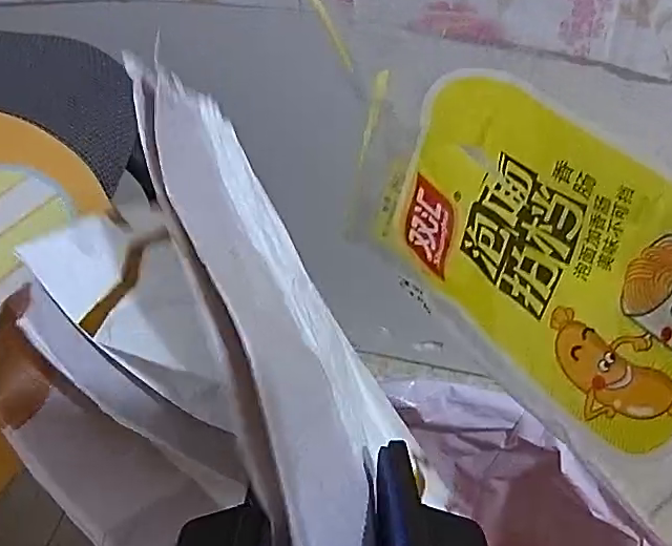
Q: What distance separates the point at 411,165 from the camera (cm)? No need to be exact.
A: Estimated at 22 cm.
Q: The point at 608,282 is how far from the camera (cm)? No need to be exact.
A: I'd say 17 cm.
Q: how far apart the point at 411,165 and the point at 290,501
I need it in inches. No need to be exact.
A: I get 6 in.
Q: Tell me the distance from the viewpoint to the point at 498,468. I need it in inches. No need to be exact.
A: Close to 16 in.
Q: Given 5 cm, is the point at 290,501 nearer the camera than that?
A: no
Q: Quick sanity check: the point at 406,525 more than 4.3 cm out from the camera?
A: yes
